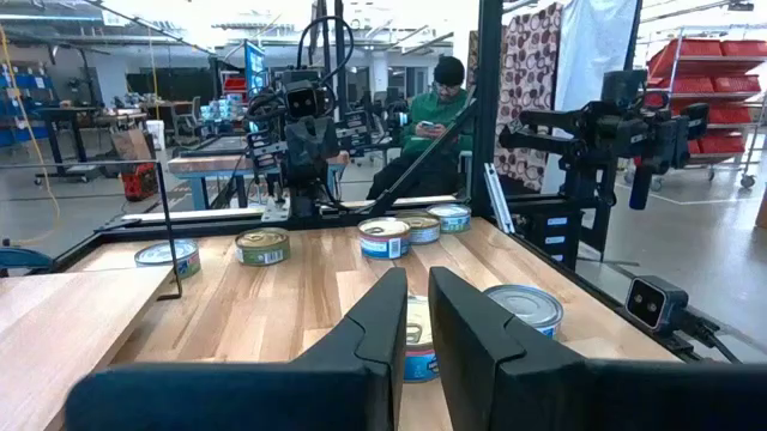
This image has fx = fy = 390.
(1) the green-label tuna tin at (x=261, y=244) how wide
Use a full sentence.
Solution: The estimated width of the green-label tuna tin at (x=261, y=244) is 7.8 cm.
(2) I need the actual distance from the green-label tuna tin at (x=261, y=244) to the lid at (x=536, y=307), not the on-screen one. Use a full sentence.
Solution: The distance separating the green-label tuna tin at (x=261, y=244) and the lid at (x=536, y=307) is roughly 39.8 cm.
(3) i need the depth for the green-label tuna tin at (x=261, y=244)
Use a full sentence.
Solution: The image puts the green-label tuna tin at (x=261, y=244) at a depth of 59.1 cm.
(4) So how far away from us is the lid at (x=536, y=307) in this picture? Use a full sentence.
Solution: Along the camera's viewing axis, the lid at (x=536, y=307) is 39.9 cm out.
